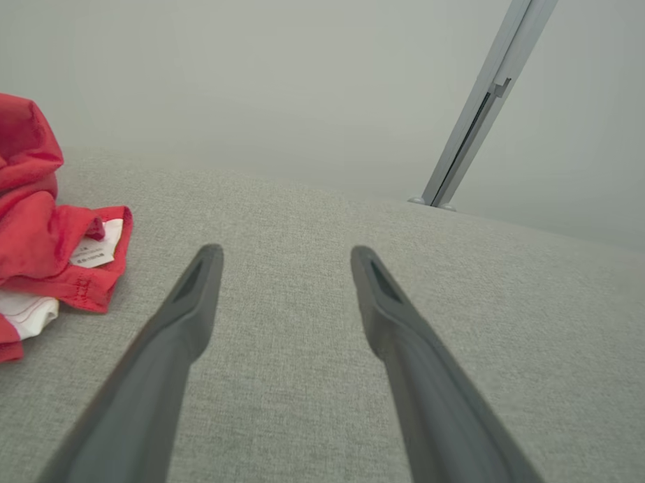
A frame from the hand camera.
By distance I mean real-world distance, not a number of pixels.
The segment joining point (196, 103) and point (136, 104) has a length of 124 millimetres.
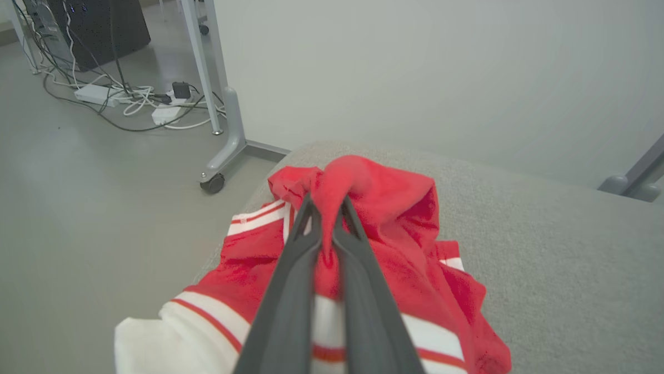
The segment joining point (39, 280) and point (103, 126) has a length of 720 millimetres.
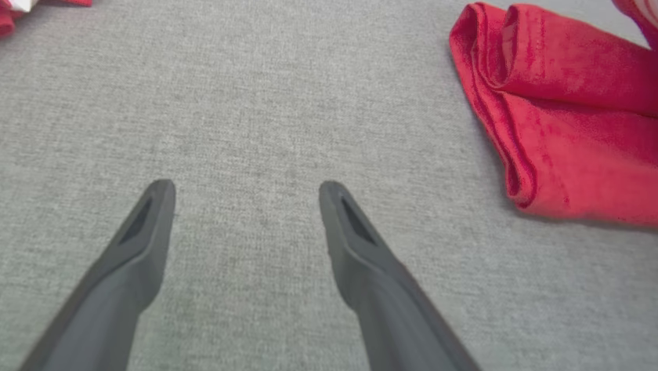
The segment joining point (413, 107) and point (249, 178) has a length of 89 millimetres.
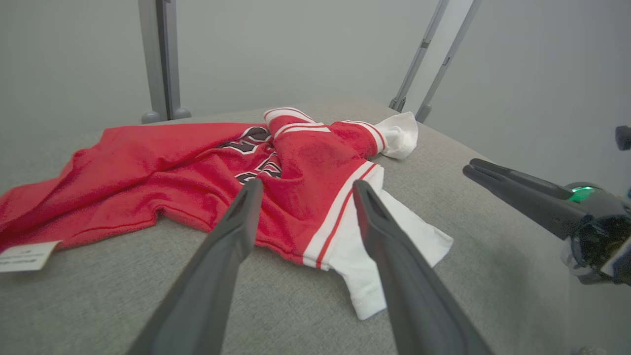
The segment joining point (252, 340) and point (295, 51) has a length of 722 millimetres.
